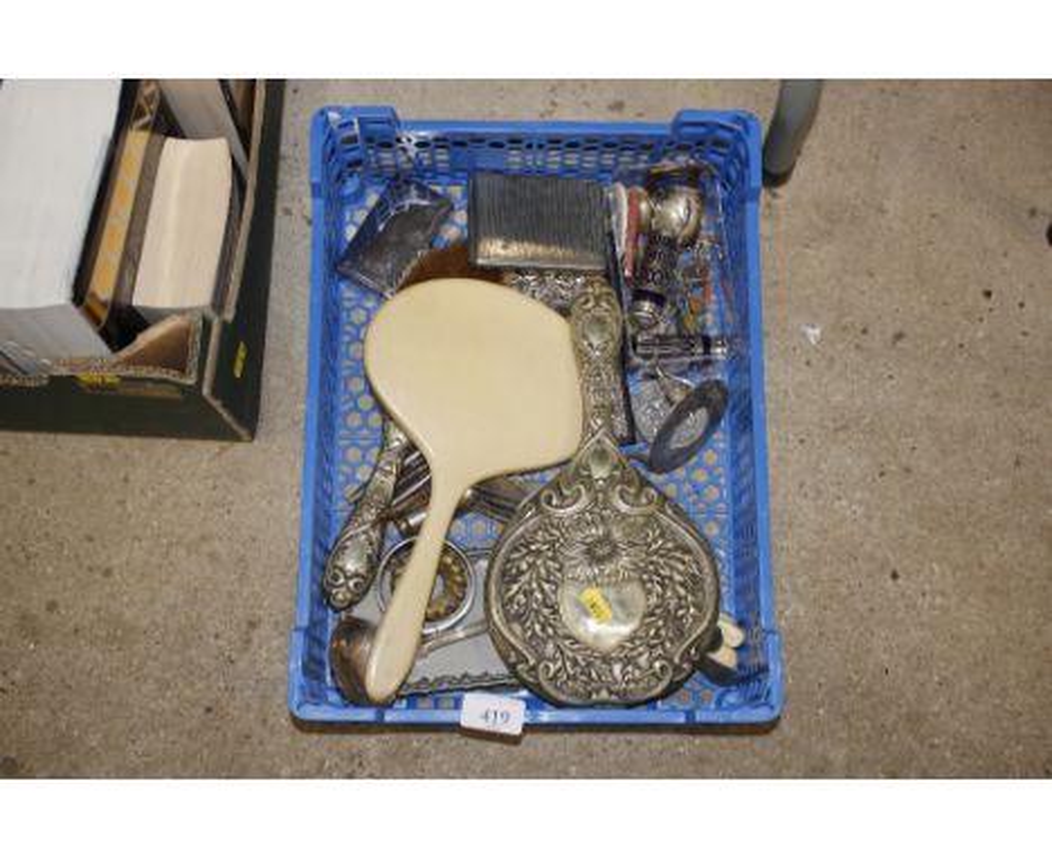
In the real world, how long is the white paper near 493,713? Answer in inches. close to 1.5 inches
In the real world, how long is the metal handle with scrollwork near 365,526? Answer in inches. close to 4.8 inches
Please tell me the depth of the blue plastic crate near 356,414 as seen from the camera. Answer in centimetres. Around 106.3 centimetres.
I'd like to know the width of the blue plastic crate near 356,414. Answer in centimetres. Best guess: 32.1 centimetres.
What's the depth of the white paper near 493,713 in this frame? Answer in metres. 0.938 metres, roughly.
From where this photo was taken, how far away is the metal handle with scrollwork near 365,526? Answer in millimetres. Looks like 973 millimetres.
